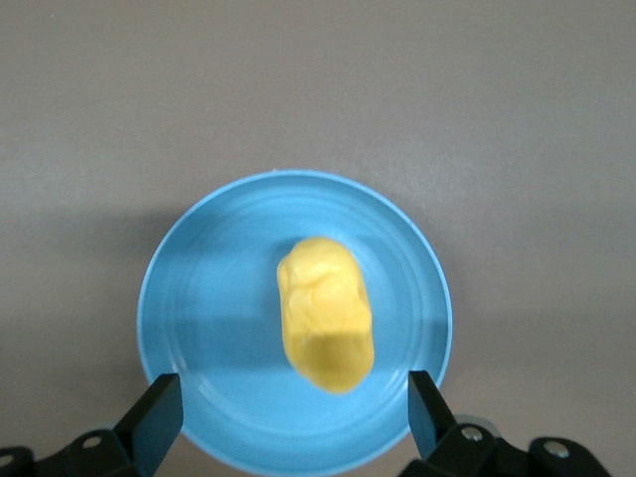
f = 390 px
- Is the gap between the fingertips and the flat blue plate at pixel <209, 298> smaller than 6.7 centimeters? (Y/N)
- N
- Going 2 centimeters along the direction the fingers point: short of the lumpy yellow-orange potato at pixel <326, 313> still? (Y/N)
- Y
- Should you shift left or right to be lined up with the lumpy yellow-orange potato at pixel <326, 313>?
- Right
